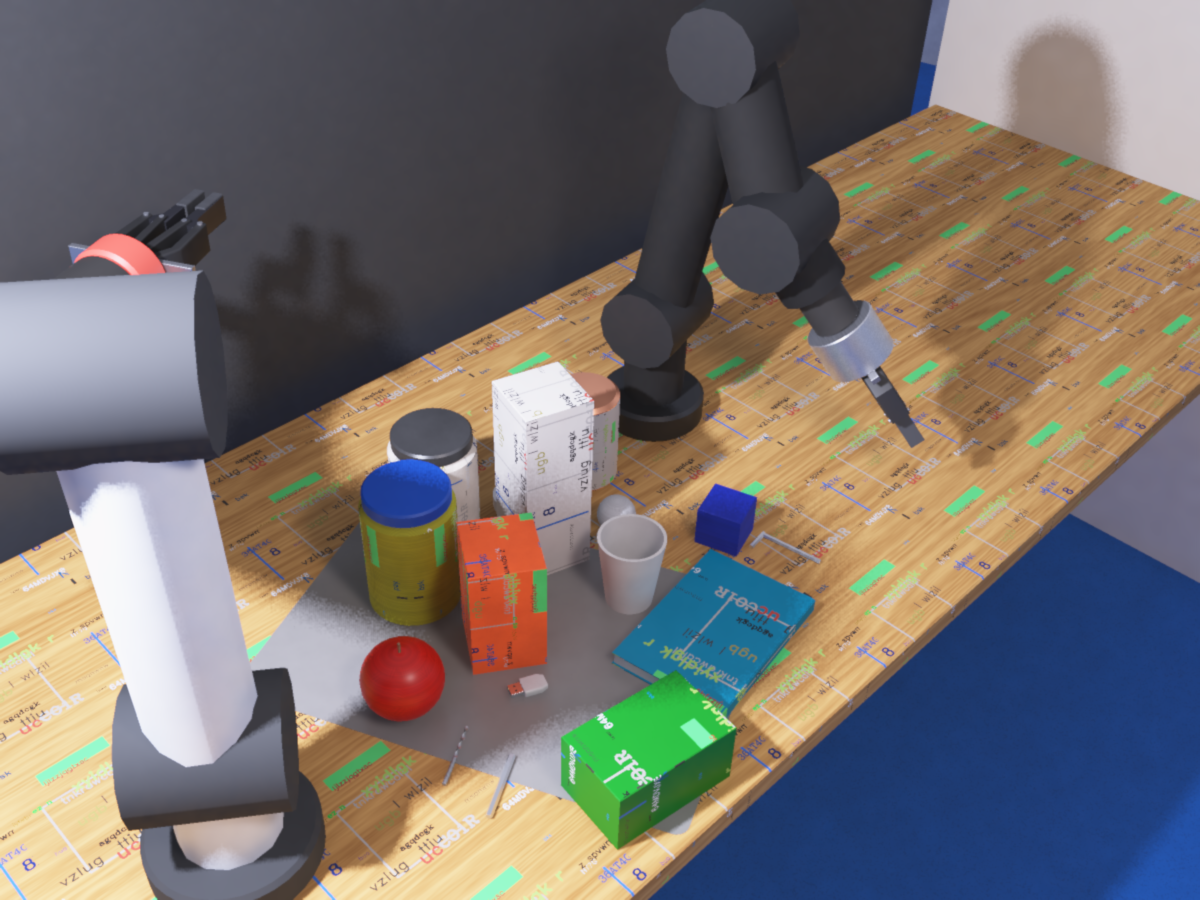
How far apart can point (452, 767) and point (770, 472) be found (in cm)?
50.8

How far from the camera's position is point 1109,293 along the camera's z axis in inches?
66.69

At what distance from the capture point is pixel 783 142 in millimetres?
1142

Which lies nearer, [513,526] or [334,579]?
[513,526]

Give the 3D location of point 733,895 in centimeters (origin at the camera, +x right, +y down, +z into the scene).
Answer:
(18.1, 60.3, 170.7)

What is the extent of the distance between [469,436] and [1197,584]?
60.66 inches

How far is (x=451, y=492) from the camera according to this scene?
3.732 ft

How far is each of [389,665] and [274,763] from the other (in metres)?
0.200

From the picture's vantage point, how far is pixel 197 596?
0.776 m

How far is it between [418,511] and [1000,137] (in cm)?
138.2

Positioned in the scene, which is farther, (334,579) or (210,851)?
(334,579)

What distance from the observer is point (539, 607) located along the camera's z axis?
110.9cm

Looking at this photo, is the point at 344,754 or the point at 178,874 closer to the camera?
the point at 178,874

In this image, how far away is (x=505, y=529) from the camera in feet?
3.668

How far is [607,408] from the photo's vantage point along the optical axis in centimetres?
128.7

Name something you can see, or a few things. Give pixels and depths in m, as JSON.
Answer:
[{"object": "jar", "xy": [410, 542], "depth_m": 1.117}, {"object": "book", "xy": [716, 630], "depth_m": 1.176}]

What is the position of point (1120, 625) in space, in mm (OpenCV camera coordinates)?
(874, 295, 2118)

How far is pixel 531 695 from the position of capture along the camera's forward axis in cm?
112.6
